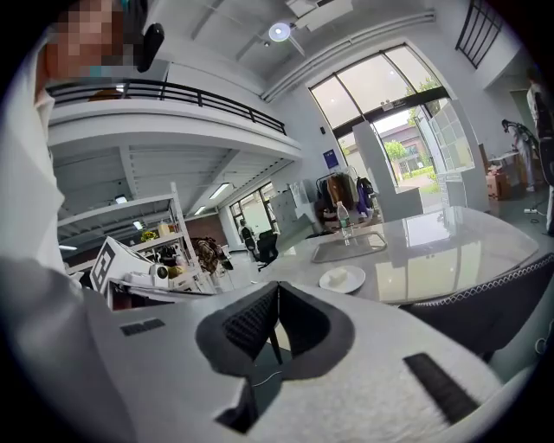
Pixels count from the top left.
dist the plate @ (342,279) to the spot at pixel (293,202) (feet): 11.0
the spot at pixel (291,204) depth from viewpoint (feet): 12.2
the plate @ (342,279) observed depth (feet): 1.3
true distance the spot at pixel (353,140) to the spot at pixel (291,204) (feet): 8.4
